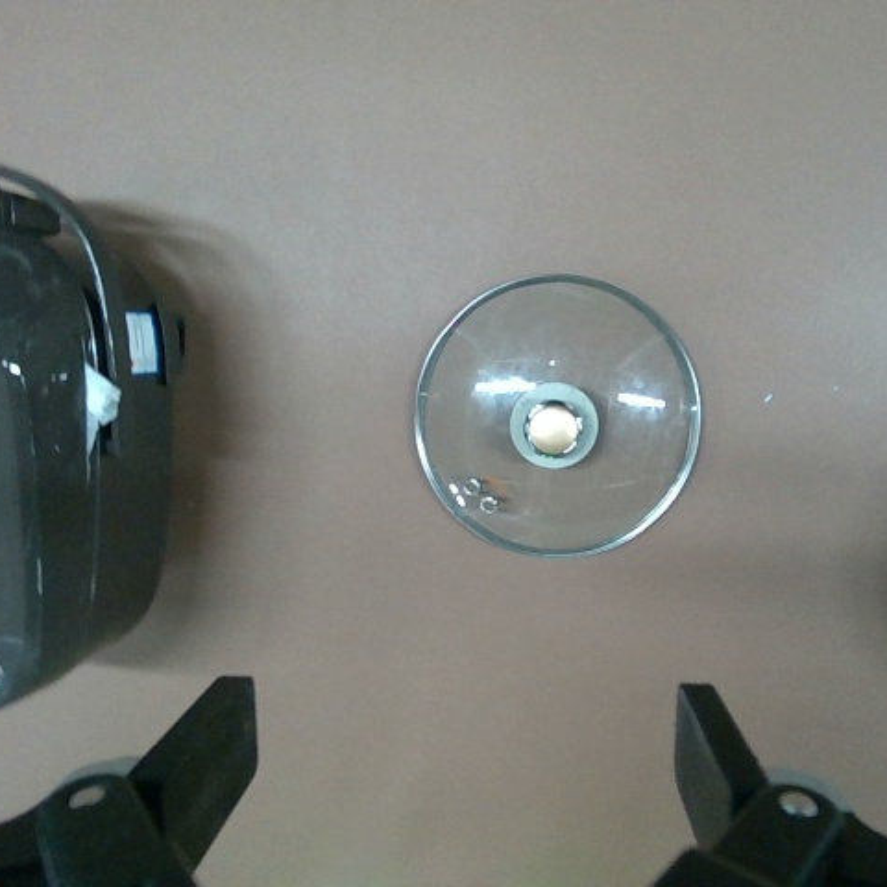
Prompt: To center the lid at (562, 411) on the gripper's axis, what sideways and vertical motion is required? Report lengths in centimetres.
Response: right 4.9 centimetres / up 5.9 centimetres

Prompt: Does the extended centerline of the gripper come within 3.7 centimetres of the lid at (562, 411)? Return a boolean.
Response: false

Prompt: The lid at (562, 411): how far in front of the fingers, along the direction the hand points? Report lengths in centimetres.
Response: 40.4 centimetres

